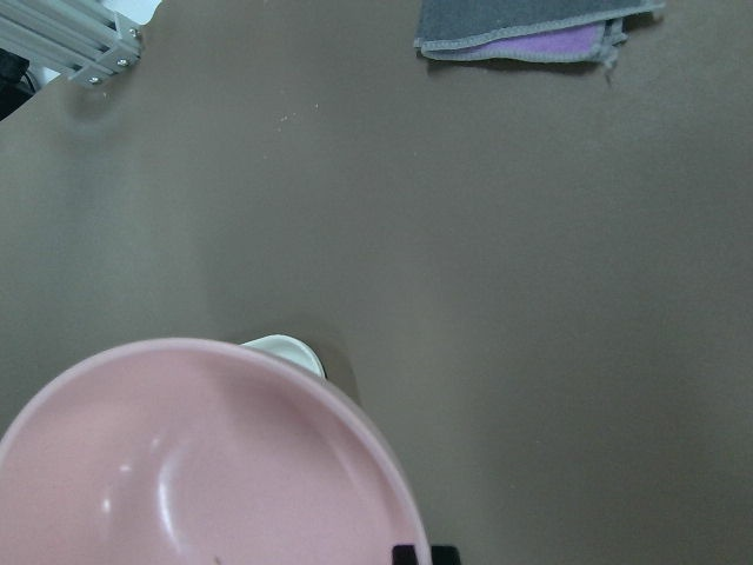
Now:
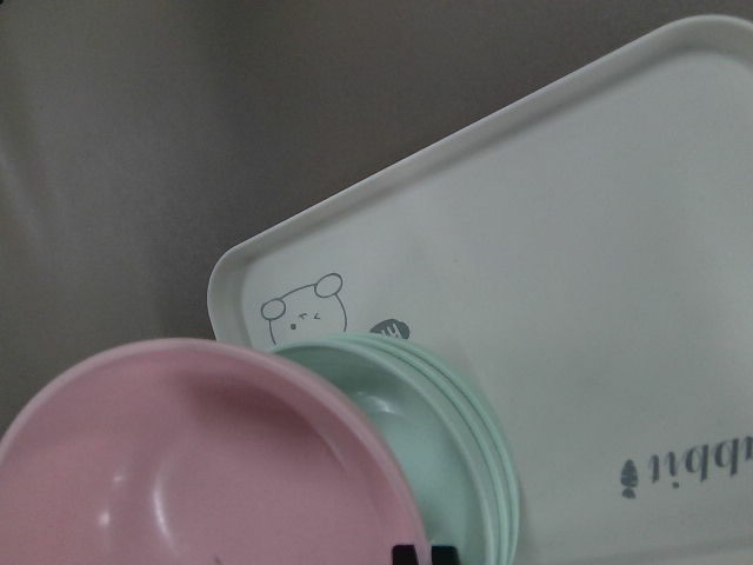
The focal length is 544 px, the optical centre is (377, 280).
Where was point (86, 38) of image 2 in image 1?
out of view
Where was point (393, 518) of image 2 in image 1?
moved
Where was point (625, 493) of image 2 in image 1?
out of view
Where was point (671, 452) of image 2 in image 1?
out of view
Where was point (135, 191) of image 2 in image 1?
out of view
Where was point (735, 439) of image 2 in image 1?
out of view
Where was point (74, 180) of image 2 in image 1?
out of view
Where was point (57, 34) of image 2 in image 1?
out of view
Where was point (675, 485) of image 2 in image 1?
out of view
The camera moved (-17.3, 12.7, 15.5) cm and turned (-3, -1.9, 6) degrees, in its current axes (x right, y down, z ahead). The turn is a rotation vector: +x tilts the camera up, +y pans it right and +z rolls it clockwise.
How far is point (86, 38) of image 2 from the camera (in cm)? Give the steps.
In image 1: out of view, so can't triangulate
Depth by eye ≈ 38.9 cm
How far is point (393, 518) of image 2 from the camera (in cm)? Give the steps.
In image 1: it moved, so can't triangulate
Depth by eye ≈ 18.0 cm
